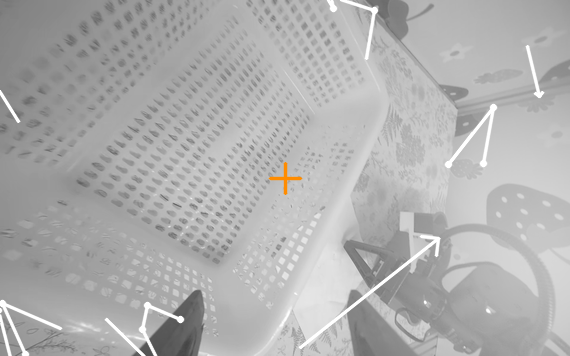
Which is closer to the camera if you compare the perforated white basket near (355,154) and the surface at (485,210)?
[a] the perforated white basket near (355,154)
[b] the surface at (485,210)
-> a
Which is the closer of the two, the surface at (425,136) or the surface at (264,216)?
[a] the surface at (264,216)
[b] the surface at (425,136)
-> a
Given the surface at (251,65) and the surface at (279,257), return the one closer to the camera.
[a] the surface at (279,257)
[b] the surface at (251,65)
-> a
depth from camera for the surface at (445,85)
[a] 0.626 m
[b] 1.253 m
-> a
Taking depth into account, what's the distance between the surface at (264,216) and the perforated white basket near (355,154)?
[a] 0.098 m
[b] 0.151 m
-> b
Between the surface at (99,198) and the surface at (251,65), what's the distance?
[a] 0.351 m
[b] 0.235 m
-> b
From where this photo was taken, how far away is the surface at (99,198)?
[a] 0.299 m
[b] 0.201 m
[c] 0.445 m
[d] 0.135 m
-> b
